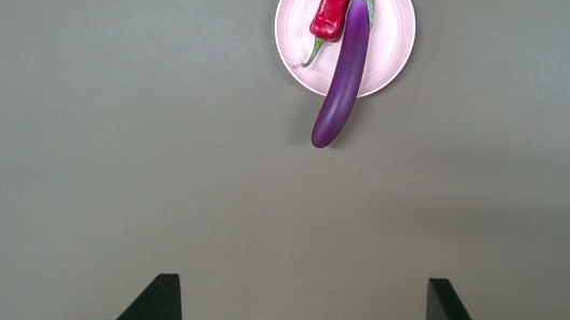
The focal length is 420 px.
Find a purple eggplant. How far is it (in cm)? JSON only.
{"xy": [341, 96], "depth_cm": 56.5}
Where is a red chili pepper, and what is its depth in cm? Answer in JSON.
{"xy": [329, 21], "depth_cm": 57.8}
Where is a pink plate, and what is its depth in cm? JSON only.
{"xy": [390, 41], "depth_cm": 60.5}
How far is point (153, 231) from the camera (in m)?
0.67
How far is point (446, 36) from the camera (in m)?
0.61
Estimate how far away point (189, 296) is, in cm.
68.0
